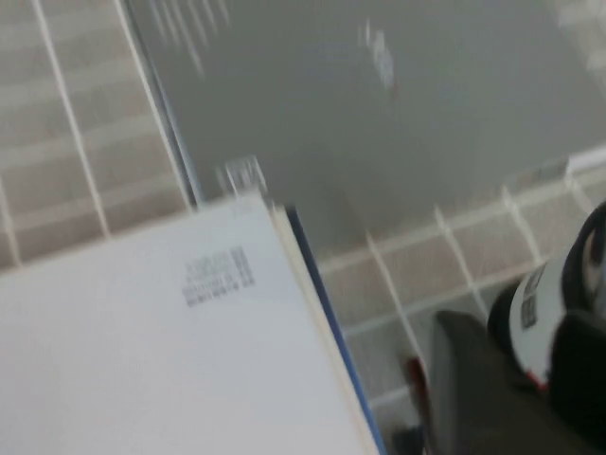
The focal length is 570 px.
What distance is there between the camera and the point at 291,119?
39.0 cm

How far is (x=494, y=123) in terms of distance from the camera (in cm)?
40.8

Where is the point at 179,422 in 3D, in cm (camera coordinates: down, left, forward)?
(8.2, 5.2, 25.4)

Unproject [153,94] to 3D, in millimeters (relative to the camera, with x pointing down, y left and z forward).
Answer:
(-95, 96, 387)

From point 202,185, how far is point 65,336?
0.134 m

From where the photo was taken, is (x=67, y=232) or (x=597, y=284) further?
(x=67, y=232)

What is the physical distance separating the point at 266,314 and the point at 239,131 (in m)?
0.151

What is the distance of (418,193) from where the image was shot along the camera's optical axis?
37.8cm

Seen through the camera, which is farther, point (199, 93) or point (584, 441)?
point (199, 93)

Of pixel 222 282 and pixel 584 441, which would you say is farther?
pixel 222 282

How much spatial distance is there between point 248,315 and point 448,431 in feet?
0.691

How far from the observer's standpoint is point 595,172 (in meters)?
0.399

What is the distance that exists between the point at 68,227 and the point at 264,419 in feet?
0.561

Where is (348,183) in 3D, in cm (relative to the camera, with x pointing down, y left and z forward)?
(-3.4, -3.4, 37.6)

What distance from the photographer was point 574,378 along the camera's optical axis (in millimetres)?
102

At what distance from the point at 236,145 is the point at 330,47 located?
10.8 cm

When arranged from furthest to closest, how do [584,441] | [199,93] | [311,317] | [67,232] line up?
[199,93], [67,232], [311,317], [584,441]

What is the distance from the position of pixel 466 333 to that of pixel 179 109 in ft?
1.043

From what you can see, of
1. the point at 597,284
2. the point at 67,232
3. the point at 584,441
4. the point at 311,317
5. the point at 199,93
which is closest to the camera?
the point at 584,441

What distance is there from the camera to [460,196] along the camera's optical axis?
0.382 metres

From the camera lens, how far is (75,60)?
39.0 centimetres

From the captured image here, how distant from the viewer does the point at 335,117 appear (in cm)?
39.6

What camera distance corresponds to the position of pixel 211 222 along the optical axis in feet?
0.971
